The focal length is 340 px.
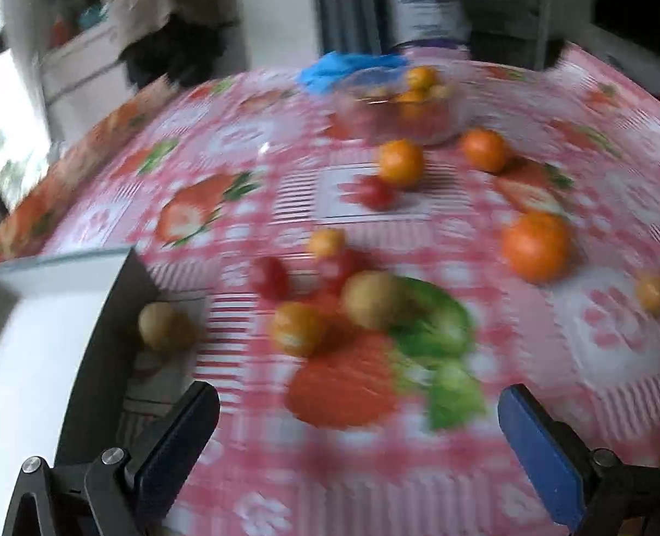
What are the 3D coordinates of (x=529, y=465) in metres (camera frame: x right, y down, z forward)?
(0.057, 0.057, 0.072)

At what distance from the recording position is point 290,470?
0.11 m

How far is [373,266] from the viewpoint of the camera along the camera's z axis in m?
0.18

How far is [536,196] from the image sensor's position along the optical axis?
0.21m

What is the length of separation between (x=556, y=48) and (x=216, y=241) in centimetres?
211.5

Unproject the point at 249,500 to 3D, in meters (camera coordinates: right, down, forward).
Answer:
(-0.033, 0.088, 0.104)

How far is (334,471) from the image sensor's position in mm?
109

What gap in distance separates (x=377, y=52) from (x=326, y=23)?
221 millimetres

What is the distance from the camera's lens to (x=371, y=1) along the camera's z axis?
36.12 inches

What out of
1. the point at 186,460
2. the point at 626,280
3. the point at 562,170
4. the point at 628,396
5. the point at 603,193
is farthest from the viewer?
the point at 562,170

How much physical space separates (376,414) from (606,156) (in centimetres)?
35.2

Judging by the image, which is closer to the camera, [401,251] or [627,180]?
[401,251]

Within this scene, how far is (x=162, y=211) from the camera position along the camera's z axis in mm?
250

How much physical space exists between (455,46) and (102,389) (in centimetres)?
145.3

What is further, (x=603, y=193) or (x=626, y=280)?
(x=603, y=193)

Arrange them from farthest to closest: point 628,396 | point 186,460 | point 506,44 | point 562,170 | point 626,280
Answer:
point 506,44 > point 562,170 > point 626,280 > point 628,396 > point 186,460

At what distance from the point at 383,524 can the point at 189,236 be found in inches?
8.06

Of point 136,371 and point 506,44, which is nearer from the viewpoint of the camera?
point 136,371

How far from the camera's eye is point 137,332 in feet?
0.53

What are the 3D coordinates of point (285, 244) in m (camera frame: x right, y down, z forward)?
(-0.027, -0.014, 0.200)

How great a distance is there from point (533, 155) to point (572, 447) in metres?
0.27

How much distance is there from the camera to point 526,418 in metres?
0.08

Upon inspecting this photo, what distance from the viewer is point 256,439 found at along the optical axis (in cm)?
12.1
